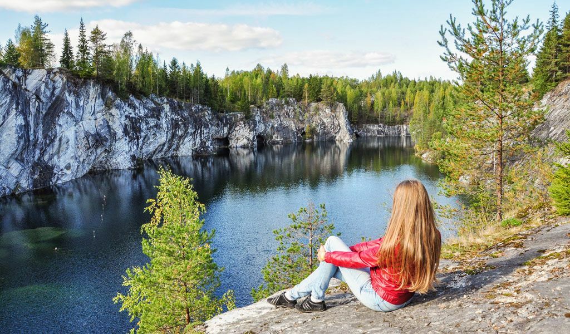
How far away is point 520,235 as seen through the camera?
7.46 metres

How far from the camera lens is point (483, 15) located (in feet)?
44.8

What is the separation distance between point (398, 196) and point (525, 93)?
14.2 meters

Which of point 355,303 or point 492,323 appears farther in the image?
point 355,303

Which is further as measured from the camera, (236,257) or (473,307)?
(236,257)

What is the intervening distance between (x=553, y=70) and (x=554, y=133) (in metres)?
13.0

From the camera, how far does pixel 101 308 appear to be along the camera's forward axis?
22359mm

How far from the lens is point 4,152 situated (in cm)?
5003

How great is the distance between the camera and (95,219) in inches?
1535

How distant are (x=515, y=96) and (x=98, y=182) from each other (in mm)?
60058

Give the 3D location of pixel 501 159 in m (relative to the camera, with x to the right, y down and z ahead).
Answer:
(8.51, -0.30, 14.21)

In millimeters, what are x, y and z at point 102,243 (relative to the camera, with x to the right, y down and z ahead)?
(-16123, 6769, 31922)

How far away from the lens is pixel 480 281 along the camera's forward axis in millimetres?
5047

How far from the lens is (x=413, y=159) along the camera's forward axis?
77.1 m

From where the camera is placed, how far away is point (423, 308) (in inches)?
181

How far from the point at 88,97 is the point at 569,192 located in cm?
7242

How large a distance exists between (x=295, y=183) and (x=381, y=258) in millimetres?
51816

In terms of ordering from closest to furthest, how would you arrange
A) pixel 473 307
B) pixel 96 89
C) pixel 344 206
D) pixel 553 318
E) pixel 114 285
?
pixel 553 318
pixel 473 307
pixel 114 285
pixel 344 206
pixel 96 89

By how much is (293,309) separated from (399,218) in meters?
2.45

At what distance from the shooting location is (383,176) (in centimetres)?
5969

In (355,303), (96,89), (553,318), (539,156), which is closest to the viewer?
(553,318)

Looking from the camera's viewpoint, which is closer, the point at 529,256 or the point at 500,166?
the point at 529,256

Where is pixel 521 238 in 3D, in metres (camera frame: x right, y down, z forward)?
(4.65, 1.41, 7.10)
